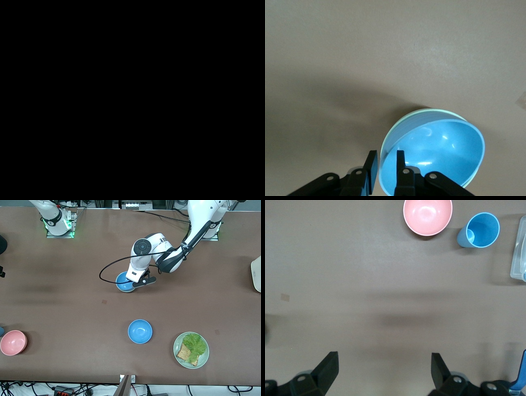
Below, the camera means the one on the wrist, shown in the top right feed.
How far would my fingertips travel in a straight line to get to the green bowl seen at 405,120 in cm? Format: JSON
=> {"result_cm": 5.3}
